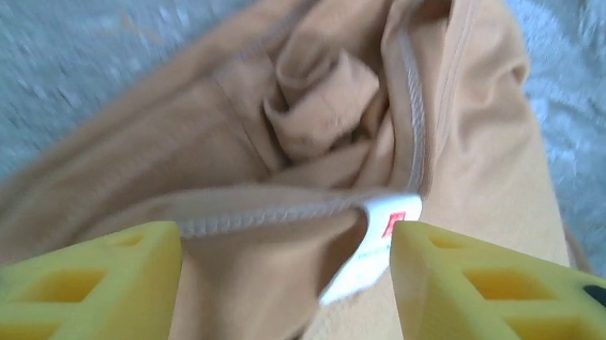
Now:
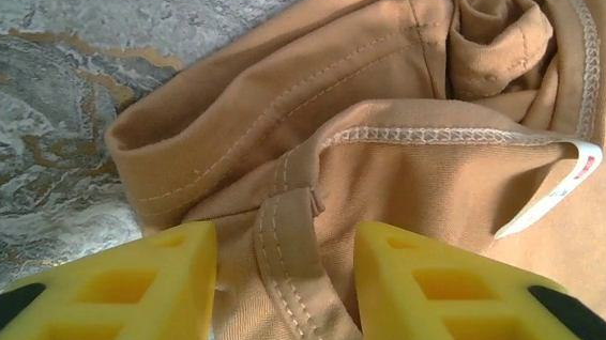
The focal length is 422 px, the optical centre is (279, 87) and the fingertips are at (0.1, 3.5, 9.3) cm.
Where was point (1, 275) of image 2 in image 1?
out of view
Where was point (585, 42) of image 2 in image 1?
[409, 89]
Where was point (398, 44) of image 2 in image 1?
[219, 121]
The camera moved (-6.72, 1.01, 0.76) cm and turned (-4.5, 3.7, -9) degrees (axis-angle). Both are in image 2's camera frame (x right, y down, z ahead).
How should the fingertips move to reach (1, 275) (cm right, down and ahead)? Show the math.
Same point in image 1: out of view, so can't triangulate
Depth by eye ≈ 9.3 cm
Right of the camera = (x - centre x) · depth / focal length = (1 - 279) · 9.3 / 422 = -6.1 cm
Down from the camera = (y - centre y) · depth / focal length = (275 - 87) · 9.3 / 422 = 4.1 cm
Offset = (right, down, depth) - fingertips = (-6.1, 4.1, 9.3) - (0.1, 3.5, 9.3) = (-6.2, 0.6, 0.0) cm
Would closing now pinch that exact spot? no
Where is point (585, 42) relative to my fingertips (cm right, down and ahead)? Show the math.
Same point in image 1: (409, 89)
Lens distortion: small
Without the rotation = (409, 89) rotated by (4.5, -3.7, 9) degrees = (381, 74)
Shift in x = 381 - 585 = -204 px
Pixels from centre = 381 - 279 = 102 px
Depth = (focal length · move right - pixels from centre · move ahead) / shift = (422 · (-6.72) - 102 · 0.76) / (-204) = (-2835.84 - 77.52) / (-204) = -2913.36 / (-204) = 14.3 cm
Right of the camera ≈ 10.5 cm
Down from the camera ≈ -1.6 cm
Offset = (right, down, depth) - fingertips = (10.5, -1.6, 14.3) - (0.1, 3.5, 9.3) = (10.4, -5.1, 5.0) cm
Would closing now pinch that exact spot? no
